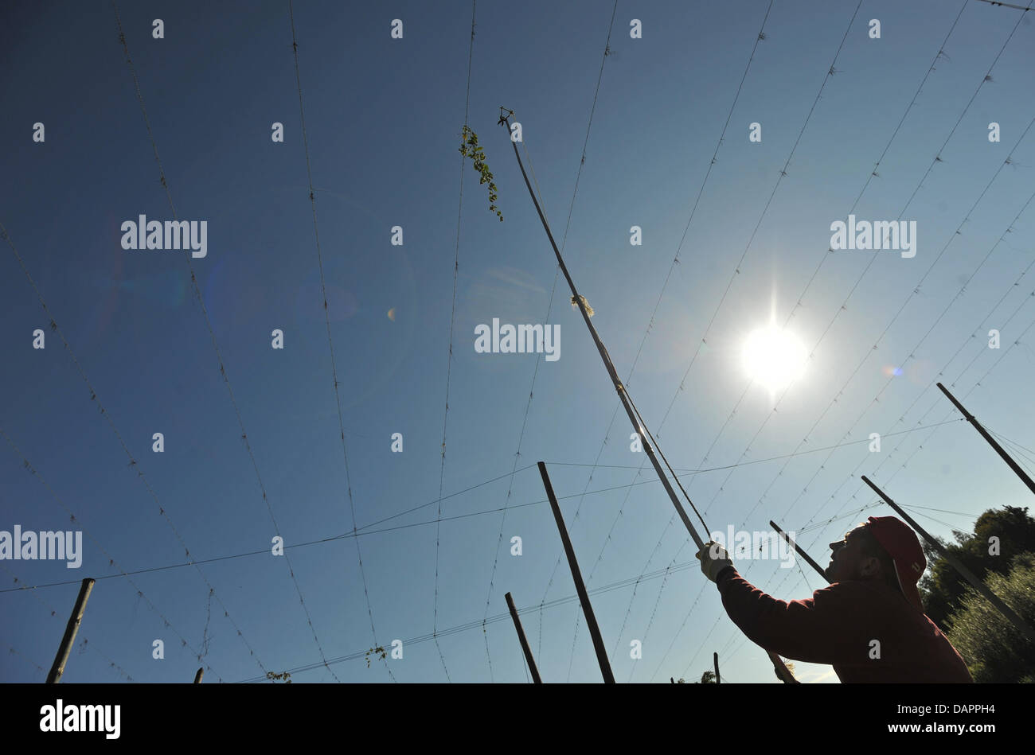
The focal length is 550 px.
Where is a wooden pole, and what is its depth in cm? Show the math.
Pixel: (606, 361)
Endpoints: (500, 119), (699, 547)
Span in the image = √((699 - 500)² + (547 - 119)²) = 472 px
Real span ≈ 220.2 cm
Depth = focal length × real span / span in the image = 550 × 220.2 / 472 = 256.6 cm
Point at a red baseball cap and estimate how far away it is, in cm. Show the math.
Pixel: (900, 554)
Endpoints: (884, 516), (922, 611)
Span in the image = √((922 - 884)² + (611 - 516)²) = 102 px
Real span ≈ 26.4 cm
Depth = focal length × real span / span in the image = 550 × 26.4 / 102 = 142.4 cm
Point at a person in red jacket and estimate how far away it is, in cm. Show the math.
Pixel: (851, 611)
Endpoints: (702, 570), (965, 663)
Span in the image = √((965 - 702)² + (663 - 570)²) = 279 px
Real span ≈ 64.9 cm
Depth = focal length × real span / span in the image = 550 × 64.9 / 279 = 127.9 cm
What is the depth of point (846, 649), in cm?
124.2
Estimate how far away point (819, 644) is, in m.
1.263
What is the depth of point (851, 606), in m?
1.277
